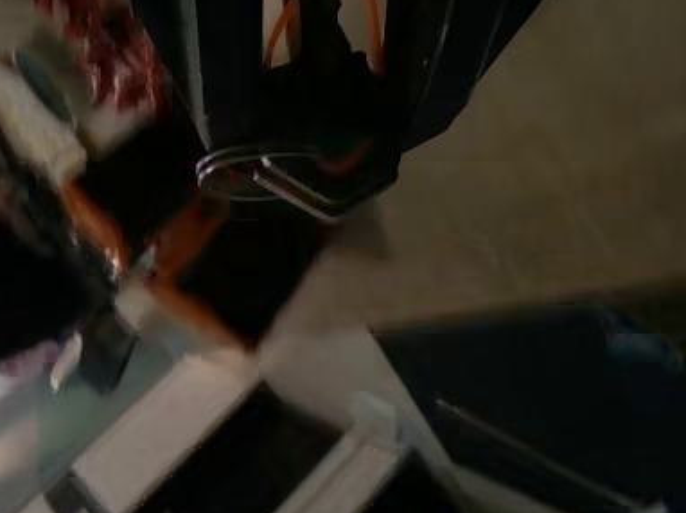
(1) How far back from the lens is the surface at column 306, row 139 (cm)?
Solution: 9.0
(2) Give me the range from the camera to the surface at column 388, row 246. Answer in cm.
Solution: 39.6
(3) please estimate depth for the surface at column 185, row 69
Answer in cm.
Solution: 7.5
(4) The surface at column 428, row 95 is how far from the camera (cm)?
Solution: 8.6
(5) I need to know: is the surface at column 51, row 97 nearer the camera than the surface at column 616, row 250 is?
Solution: no
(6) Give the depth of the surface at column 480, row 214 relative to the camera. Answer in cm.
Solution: 32.5
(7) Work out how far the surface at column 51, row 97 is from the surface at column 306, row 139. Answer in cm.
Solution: 55.9
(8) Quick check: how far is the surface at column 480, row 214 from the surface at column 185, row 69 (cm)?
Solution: 26.2
